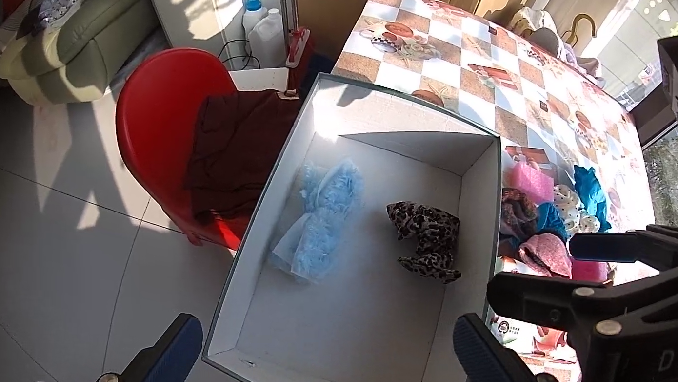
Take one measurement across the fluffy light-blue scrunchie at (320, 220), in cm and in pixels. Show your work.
Real size: about 13.1 cm
Edge pixels: (296, 279), (343, 160)
Size in pixels = sqrt((343 - 296)^2 + (279 - 160)^2) = 128 px
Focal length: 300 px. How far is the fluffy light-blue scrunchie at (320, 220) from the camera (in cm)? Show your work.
Distance = focal length * real size / size in pixels = 300 * 13.1 / 128 = 30.7 cm
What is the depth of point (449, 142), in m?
0.32
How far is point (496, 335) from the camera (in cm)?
24.7
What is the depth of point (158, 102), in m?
0.46
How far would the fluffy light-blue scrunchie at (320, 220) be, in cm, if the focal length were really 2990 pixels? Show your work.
Distance = focal length * real size / size in pixels = 2990 * 13.1 / 128 = 306.0 cm
